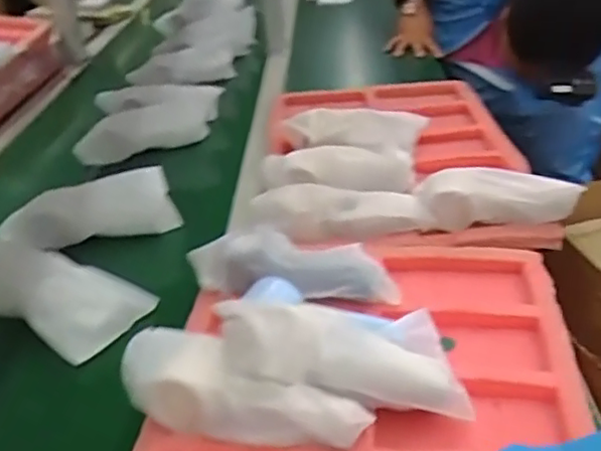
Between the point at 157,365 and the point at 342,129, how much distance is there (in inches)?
18.09

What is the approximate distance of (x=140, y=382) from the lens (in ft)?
1.51

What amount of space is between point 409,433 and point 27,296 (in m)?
0.38

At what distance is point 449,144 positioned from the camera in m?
0.85

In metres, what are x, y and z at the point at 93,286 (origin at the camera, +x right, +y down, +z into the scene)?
(-0.204, 0.060, 0.614)

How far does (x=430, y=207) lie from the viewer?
67.4cm

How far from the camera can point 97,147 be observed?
2.959 feet

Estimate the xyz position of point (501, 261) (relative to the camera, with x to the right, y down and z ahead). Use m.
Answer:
(0.202, 0.036, 0.614)

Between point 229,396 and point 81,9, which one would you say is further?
point 81,9

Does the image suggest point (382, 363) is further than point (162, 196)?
No

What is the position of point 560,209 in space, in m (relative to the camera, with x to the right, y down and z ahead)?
(0.280, -0.017, 0.659)

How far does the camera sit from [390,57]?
1.24 metres

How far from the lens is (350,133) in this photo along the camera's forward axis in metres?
0.83

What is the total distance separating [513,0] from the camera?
1.13 m

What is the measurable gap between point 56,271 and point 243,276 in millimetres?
188

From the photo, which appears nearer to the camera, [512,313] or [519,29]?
[512,313]

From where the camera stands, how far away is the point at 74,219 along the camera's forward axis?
0.72 metres

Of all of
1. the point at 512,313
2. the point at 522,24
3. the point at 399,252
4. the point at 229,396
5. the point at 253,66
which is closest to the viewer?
the point at 229,396

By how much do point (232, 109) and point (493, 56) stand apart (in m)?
0.54

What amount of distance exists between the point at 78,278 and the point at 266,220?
20.1cm

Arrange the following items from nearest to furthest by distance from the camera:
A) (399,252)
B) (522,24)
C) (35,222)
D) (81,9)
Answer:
(399,252) < (35,222) < (522,24) < (81,9)

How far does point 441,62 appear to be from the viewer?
48.35 inches

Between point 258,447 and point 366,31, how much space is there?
1.37 metres
